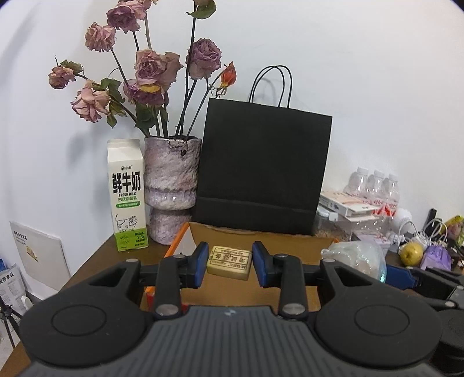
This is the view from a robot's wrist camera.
**In the wrist camera image, does the black paper bag @ (x=263, y=159) need to be moved right or left to be at the vase @ (x=171, y=160)?**
Left.

**To get to the black paper bag @ (x=263, y=159) in this view, which way must the milk carton @ (x=124, y=155) slide, left or right?**
Right.

**Is a finger opening of 6 cm too small for the vase @ (x=171, y=160)? Reply YES or NO.**
YES.

**Hey, can you tell me if the black paper bag @ (x=263, y=159) is narrower than 10 cm? Reply YES or NO.**
NO.

